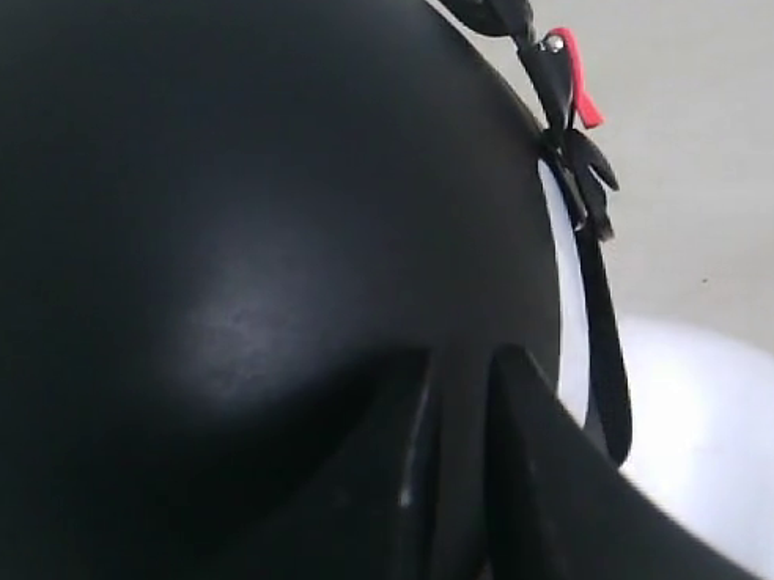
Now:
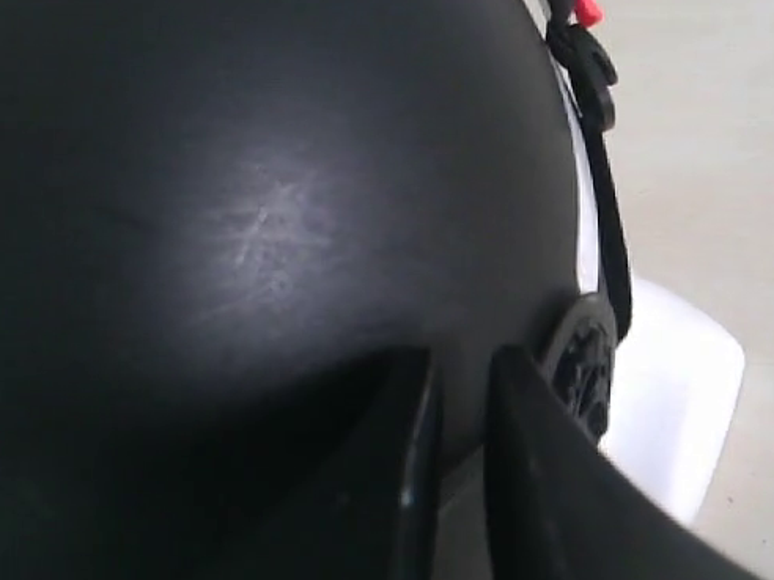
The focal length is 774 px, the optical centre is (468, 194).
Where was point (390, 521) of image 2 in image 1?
on the gripper
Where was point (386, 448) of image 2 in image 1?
on the gripper
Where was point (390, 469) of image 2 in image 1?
on the gripper
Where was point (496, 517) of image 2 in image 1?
on the gripper
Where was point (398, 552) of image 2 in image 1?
on the gripper
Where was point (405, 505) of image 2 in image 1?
on the gripper
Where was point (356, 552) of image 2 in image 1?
on the gripper
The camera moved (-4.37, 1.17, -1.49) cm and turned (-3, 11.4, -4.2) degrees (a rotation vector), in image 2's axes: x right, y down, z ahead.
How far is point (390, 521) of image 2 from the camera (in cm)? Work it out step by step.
In image 1: it moves with the camera, so can't triangulate
Depth ≈ 7.2 cm
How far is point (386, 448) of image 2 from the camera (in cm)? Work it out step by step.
In image 1: it moves with the camera, so can't triangulate
Depth ≈ 8.6 cm
